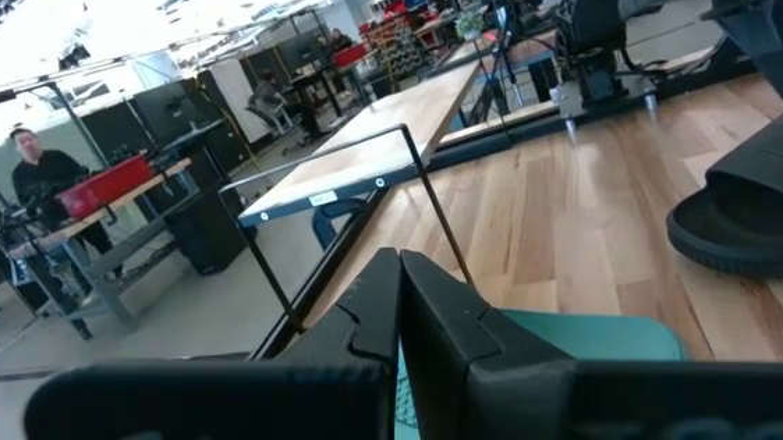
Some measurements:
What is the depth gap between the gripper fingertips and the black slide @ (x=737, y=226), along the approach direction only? That'd be 0.194 m.
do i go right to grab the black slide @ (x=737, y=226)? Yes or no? Yes.
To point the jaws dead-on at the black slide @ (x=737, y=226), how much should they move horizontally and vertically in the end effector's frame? Shift 0.253 m to the right and 0.074 m down.
